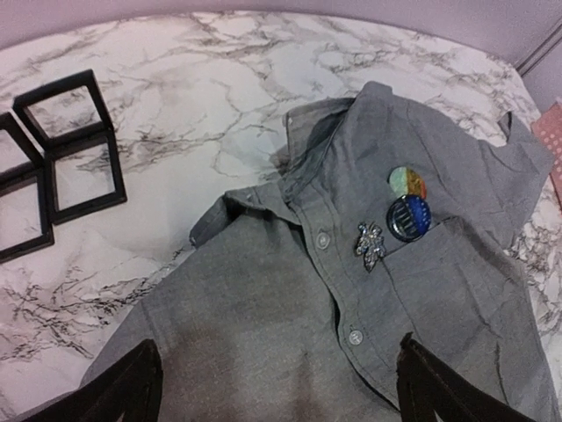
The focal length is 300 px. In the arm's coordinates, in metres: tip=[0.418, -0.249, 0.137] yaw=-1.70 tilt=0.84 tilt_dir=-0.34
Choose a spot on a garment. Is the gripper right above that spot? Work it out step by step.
Garment: at (255, 326)
Where the gripper would land: (246, 341)
Error right in the image ≈ 0.007 m
Error up in the image ≈ 0.011 m
Image right, in the arm's axes = (cos(yaw), sin(yaw)) = (cos(-1.70), sin(-1.70)) = (-0.129, -0.992)
Image up, in the arm's axes = (-sin(yaw), cos(yaw)) = (0.992, -0.129)
Move = error right × image right + error up × image up = 0.007 × (-0.129, -0.992) + 0.011 × (0.992, -0.129) = (0.010, -0.008) m
Goal = tip + move = (0.418, -0.249) + (0.010, -0.008) = (0.428, -0.257) m
Length of the move = √(0.010² + (-0.008)²) = 0.013 m
Lined up (within 0.02 m)? 0.013 < 0.02, so yes
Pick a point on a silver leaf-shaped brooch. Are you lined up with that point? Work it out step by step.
Silver leaf-shaped brooch: at (369, 243)
Where the gripper would land: (246, 341)
Error right in the image ≈ 0.100 m
Error up in the image ≈ 0.075 m
Image right, in the arm's axes = (cos(yaw), sin(yaw)) = (cos(-1.70), sin(-1.70)) = (-0.129, -0.992)
Image up, in the arm's axes = (-sin(yaw), cos(yaw)) = (0.992, -0.129)
Move = error right × image right + error up × image up = 0.100 × (-0.129, -0.992) + 0.075 × (0.992, -0.129) = (0.061, -0.109) m
Goal = tip + move = (0.418, -0.249) + (0.061, -0.109) = (0.479, -0.358) m
Length of the move = √(0.061² + (-0.109)²) = 0.125 m
Lined up (within 0.02 m)? 0.125 ≥ 0.02, so no
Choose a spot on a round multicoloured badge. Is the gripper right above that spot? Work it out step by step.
Round multicoloured badge: at (408, 182)
Where the gripper would land: (246, 341)
Error right in the image ≈ 0.150 m
Error up in the image ≈ 0.134 m
Image right, in the arm's axes = (cos(yaw), sin(yaw)) = (cos(-1.70), sin(-1.70)) = (-0.129, -0.992)
Image up, in the arm's axes = (-sin(yaw), cos(yaw)) = (0.992, -0.129)
Move = error right × image right + error up × image up = 0.150 × (-0.129, -0.992) + 0.134 × (0.992, -0.129) = (0.114, -0.166) m
Goal = tip + move = (0.418, -0.249) + (0.114, -0.166) = (0.532, -0.415) m
Length of the move = √(0.114² + (-0.166)²) = 0.201 m
Lined up (within 0.02 m)? 0.201 ≥ 0.02, so no
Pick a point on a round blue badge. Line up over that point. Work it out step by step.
Round blue badge: at (410, 217)
Where the gripper would land: (246, 341)
Error right in the image ≈ 0.145 m
Error up in the image ≈ 0.098 m
Image right, in the arm's axes = (cos(yaw), sin(yaw)) = (cos(-1.70), sin(-1.70)) = (-0.129, -0.992)
Image up, in the arm's axes = (-sin(yaw), cos(yaw)) = (0.992, -0.129)
Move = error right × image right + error up × image up = 0.145 × (-0.129, -0.992) + 0.098 × (0.992, -0.129) = (0.079, -0.156) m
Goal = tip + move = (0.418, -0.249) + (0.079, -0.156) = (0.497, -0.405) m
Length of the move = √(0.079² + (-0.156)²) = 0.175 m
Lined up already (within 0.02 m)? 0.175 ≥ 0.02, so no
